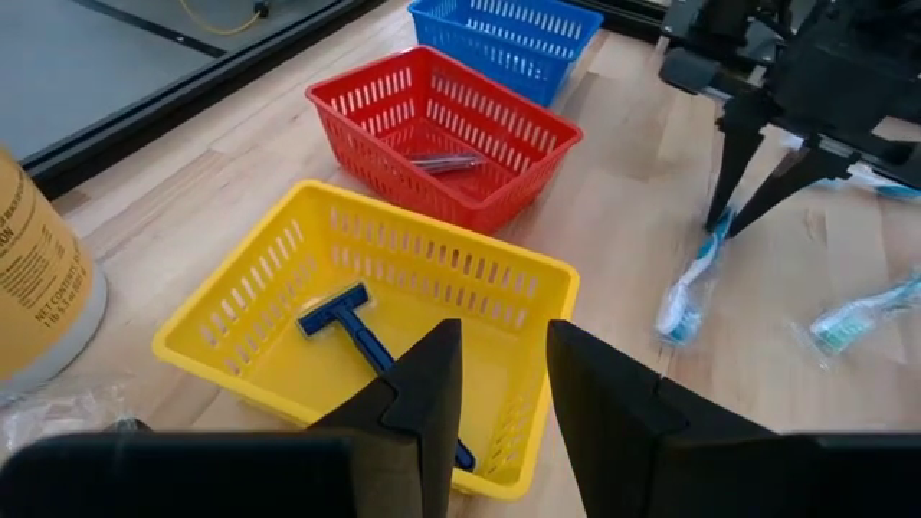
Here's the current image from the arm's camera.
Question: Compared with the blue razor near 360,338, does the small silver tube near 442,163 need the focus ring turned more toward minimum focus?
Answer: no

Question: Of the gripper's right or left sides in the wrist camera view, which one has the blue razor near 360,338?
Answer: left

